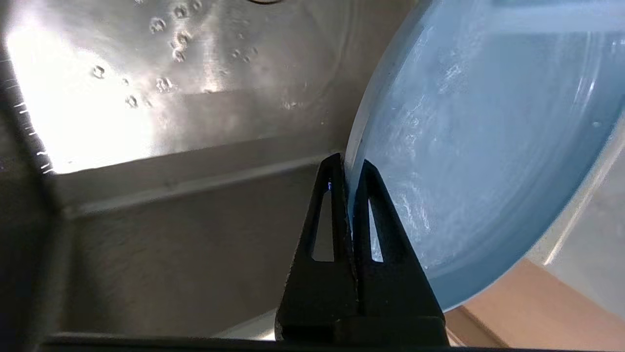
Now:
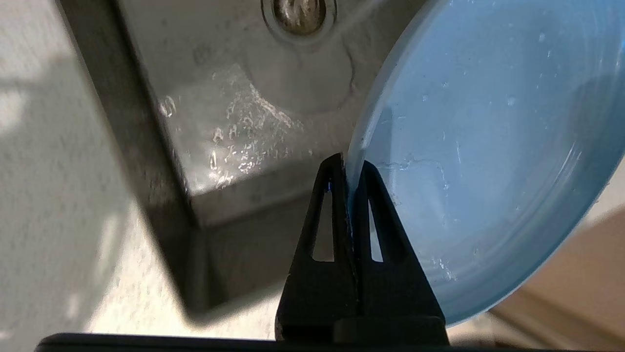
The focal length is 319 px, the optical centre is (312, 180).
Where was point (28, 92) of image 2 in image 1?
out of view
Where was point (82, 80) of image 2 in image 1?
out of view
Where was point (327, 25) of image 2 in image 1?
out of view
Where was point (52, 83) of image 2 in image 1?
out of view
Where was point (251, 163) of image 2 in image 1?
[156, 149]
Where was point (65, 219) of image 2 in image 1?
out of view
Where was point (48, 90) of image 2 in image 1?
out of view
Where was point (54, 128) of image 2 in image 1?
out of view
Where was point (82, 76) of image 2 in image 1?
out of view
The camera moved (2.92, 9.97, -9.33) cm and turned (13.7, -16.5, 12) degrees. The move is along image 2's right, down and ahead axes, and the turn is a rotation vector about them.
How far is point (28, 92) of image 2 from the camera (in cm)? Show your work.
In image 1: out of view, so can't triangulate
Depth by eye ≈ 20.6 cm
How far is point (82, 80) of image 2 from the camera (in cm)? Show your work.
In image 1: out of view, so can't triangulate
Depth by eye ≈ 21.6 cm
